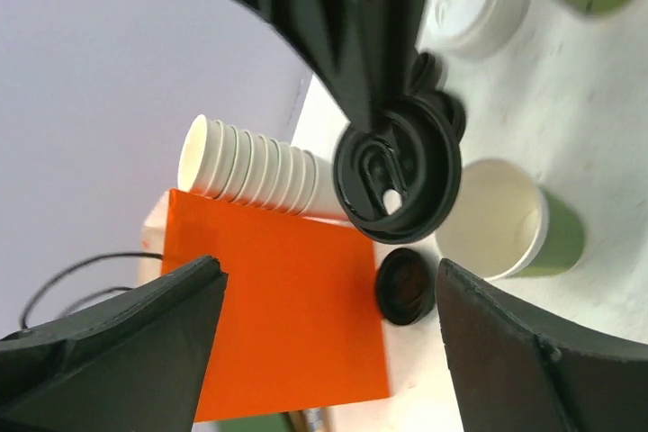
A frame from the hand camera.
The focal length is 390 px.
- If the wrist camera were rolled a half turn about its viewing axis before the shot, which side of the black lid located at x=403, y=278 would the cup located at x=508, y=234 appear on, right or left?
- left
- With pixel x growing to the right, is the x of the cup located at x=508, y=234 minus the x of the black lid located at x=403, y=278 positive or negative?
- positive
